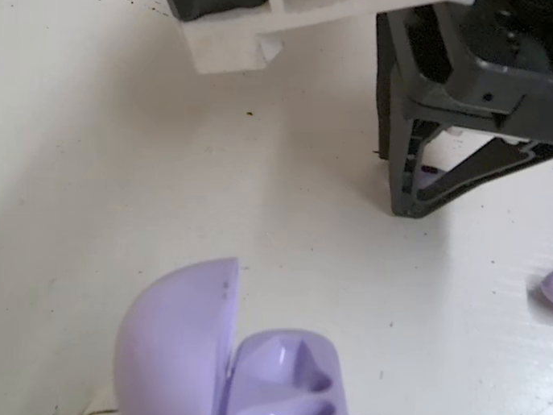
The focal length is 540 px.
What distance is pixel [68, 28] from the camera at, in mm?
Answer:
317 mm
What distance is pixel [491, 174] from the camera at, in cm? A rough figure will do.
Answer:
20 cm
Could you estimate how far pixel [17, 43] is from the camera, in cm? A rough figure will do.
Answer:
31 cm
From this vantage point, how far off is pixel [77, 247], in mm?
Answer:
228 mm
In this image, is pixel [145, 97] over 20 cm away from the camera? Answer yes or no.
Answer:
yes
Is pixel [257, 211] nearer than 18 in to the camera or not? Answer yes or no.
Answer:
yes
